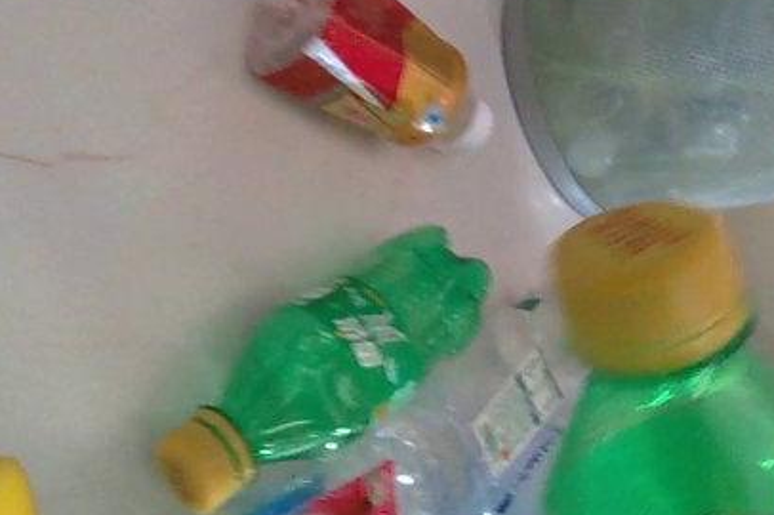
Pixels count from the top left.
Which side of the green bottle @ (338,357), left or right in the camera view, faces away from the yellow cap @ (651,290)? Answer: left
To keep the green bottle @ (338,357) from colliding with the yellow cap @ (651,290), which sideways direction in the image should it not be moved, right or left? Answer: right
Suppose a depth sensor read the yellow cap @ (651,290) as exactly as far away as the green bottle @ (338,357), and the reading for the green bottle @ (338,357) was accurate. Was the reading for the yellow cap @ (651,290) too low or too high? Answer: too high
